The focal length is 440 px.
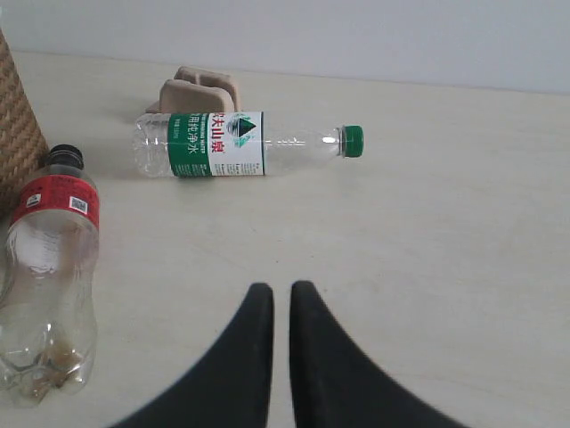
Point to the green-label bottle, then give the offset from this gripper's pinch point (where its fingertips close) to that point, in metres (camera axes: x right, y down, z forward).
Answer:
[232,145], offset (-0.048, -0.080, 0.299)

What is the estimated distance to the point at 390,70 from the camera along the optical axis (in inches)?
24.89

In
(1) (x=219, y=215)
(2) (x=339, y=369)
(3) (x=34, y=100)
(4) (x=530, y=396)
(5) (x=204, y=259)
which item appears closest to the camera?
(2) (x=339, y=369)

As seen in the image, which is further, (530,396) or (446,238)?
(446,238)

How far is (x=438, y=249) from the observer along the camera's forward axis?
373mm

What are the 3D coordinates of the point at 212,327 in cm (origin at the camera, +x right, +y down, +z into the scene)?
(-5.1, 9.4, 31.5)

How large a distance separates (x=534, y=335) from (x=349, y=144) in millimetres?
225

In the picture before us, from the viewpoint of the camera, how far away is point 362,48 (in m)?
0.621

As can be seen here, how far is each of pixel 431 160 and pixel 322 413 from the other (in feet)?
1.472

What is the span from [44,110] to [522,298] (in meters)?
0.584

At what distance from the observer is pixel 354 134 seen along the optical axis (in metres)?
0.440

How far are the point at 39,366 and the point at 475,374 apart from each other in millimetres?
282

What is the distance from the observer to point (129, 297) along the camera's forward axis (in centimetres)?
33.7

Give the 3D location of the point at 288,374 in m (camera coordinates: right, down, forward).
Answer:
(0.003, 0.117, 0.288)

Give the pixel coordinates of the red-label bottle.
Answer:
(49, 277)

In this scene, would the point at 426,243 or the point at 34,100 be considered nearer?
the point at 426,243

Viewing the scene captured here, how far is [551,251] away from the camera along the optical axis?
37.0cm

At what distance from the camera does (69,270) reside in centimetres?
33.7

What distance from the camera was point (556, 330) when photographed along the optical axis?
0.311 m
